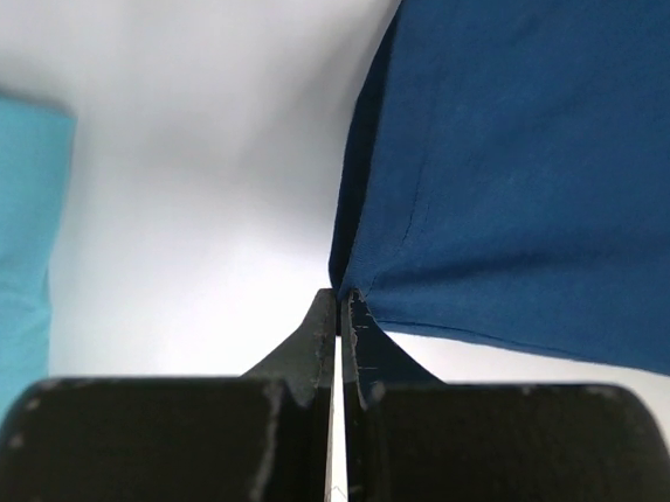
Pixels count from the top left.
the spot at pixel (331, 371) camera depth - 85 millimeters
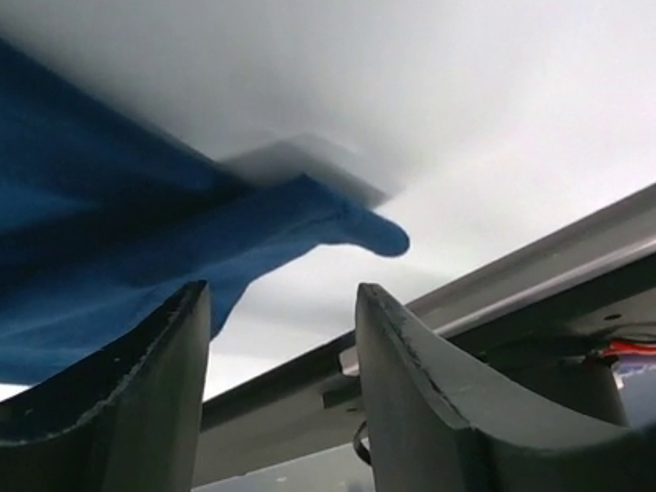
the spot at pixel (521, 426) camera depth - 74 millimeters
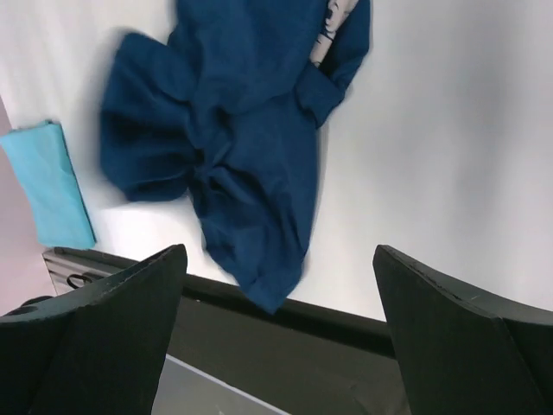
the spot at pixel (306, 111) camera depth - 259 millimeters
